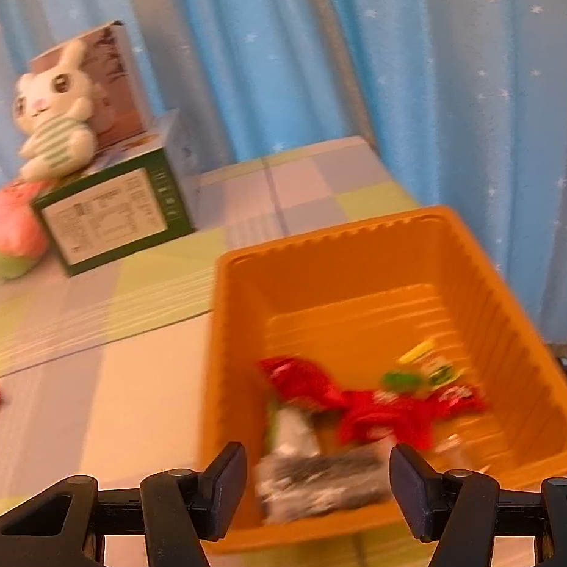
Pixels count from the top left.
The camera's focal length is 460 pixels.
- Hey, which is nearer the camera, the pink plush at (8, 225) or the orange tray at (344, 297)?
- the orange tray
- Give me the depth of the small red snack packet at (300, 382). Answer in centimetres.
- about 31.1cm
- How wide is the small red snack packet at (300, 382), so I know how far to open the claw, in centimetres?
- about 3.3cm
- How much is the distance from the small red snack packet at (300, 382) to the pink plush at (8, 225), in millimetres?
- about 568mm
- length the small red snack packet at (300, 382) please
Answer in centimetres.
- about 6.2cm
